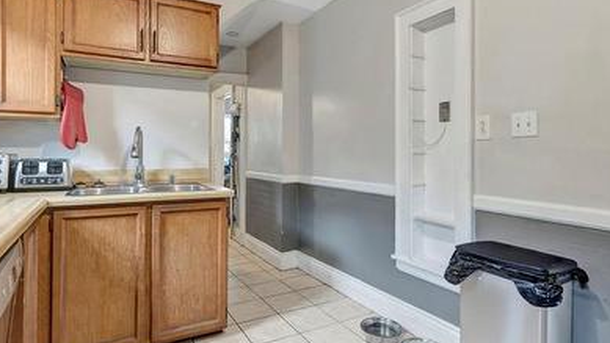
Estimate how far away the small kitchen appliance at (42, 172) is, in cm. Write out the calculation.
Edge pixels: (12, 174), (72, 174)
Actual span ≈ 34.2 cm
Apparent span = 72 - 12 = 60 px
Focal length ≈ 350 px
Distance from the camera = focal length × actual span / apparent span = 350 × 34.2 / 60 = 199.5 cm
